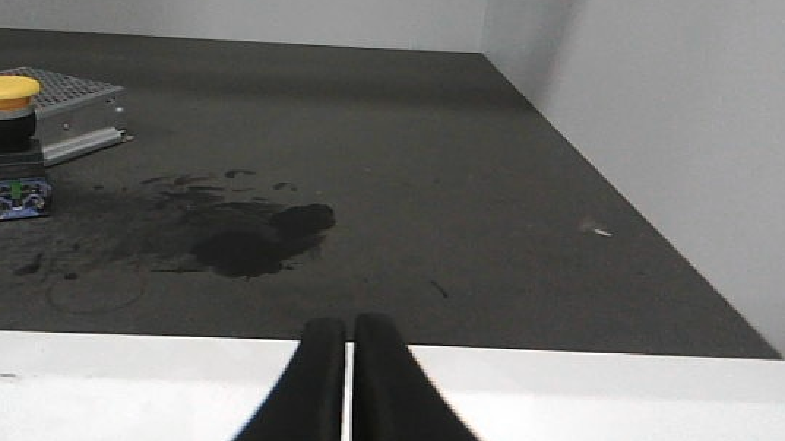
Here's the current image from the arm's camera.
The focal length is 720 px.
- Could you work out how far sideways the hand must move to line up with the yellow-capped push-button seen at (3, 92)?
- 0.18 meters left
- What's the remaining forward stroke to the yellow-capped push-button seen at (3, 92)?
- 0.28 meters
